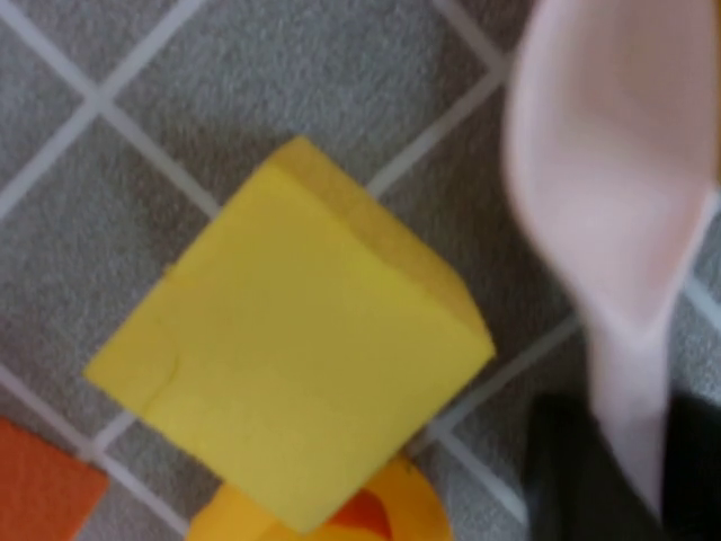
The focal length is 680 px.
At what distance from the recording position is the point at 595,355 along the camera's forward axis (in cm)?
11.2

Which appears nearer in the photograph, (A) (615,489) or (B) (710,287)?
(A) (615,489)

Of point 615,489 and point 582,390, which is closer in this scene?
point 615,489

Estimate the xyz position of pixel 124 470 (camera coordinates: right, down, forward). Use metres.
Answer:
(-0.048, 0.040, 0.142)

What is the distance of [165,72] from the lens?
123mm

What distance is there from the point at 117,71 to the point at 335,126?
4.0 centimetres

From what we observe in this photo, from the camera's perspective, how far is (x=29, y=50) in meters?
0.12

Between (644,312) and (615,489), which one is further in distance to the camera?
(644,312)

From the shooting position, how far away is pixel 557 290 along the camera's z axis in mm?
130

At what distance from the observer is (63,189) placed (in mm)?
128

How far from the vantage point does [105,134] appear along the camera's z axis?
12.5 cm

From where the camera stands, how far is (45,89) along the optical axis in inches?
4.87

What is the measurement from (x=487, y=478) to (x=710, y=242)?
63 mm

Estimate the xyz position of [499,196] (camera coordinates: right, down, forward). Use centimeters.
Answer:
(2.6, -1.5, 12.6)

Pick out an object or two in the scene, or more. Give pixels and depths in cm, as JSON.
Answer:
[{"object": "handle", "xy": [629, 378], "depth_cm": 11.0}]

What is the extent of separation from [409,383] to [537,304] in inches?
1.89

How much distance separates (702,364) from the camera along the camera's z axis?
0.437 ft
